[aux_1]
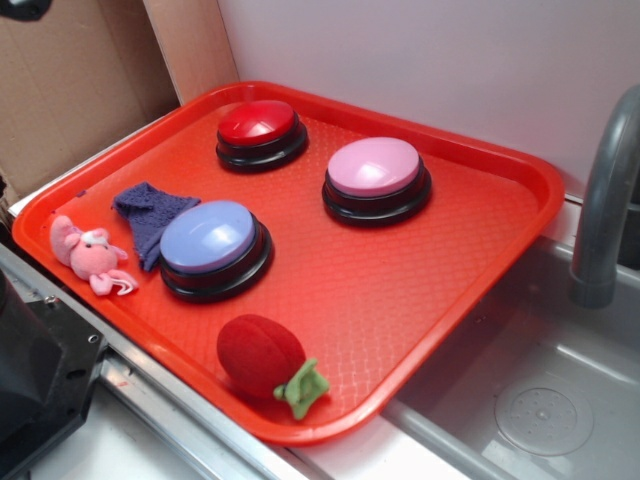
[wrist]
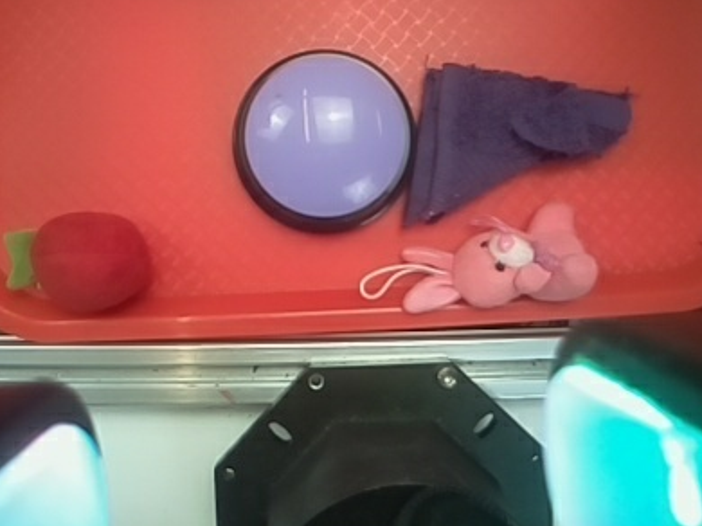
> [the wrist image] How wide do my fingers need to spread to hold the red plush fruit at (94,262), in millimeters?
42 millimetres
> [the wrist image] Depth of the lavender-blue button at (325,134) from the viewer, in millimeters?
255 millimetres
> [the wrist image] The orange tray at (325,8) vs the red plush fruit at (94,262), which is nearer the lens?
The red plush fruit
